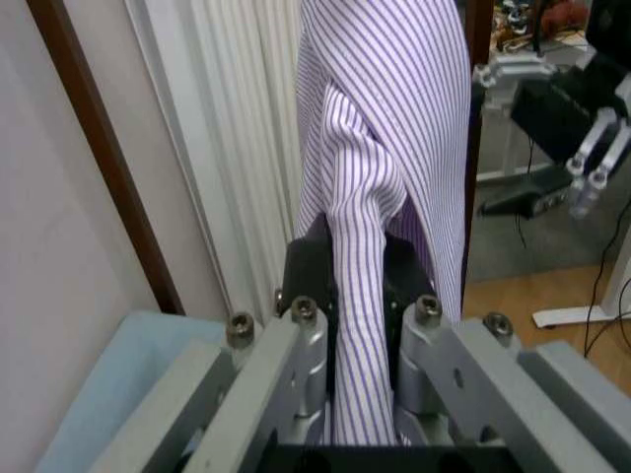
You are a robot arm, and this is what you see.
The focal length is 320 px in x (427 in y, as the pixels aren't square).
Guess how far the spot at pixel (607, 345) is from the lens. ~1216mm.
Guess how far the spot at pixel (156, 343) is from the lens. ~670mm.
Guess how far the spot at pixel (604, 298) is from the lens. ~1287mm.
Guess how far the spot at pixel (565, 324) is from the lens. ~1292mm.
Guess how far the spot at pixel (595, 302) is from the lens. ~1328mm.
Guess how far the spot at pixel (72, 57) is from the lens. ~607mm.
